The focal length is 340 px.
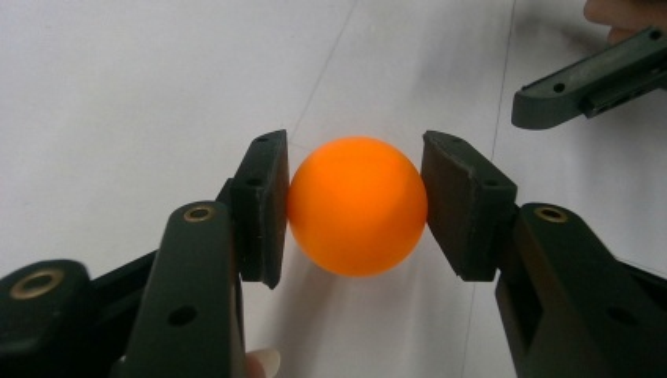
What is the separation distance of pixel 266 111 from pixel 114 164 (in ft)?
0.226

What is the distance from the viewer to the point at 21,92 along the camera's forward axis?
0.151m

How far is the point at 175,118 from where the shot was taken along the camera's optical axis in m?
0.154

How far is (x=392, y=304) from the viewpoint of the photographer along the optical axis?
12.8 centimetres

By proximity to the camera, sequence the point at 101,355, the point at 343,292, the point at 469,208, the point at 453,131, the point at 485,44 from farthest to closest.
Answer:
1. the point at 485,44
2. the point at 453,131
3. the point at 343,292
4. the point at 469,208
5. the point at 101,355

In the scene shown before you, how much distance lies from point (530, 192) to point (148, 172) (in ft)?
0.557

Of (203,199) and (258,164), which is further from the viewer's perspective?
(203,199)

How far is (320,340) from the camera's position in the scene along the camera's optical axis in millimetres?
120

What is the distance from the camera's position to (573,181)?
16.3 centimetres

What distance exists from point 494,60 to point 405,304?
15.0 centimetres

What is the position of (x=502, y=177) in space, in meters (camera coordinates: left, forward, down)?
(-0.042, 0.084, -0.003)

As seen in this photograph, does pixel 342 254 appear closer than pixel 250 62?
Yes

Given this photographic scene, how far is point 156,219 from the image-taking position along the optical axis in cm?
13.2

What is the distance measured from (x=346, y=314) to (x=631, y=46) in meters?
0.123

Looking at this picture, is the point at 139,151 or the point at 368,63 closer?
the point at 139,151

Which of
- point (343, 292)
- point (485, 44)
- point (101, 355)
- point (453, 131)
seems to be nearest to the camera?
point (101, 355)

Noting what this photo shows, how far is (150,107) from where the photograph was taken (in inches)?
6.11

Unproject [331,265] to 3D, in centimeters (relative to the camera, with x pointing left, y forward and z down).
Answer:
(0.0, 10.3, 2.3)

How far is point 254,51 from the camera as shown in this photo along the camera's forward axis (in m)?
0.178

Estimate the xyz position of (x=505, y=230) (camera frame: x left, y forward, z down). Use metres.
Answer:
(-0.042, 0.082, 0.010)

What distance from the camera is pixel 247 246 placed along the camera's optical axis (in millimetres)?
85

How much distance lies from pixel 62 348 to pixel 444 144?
9.9cm

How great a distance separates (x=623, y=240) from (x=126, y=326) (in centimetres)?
19.1
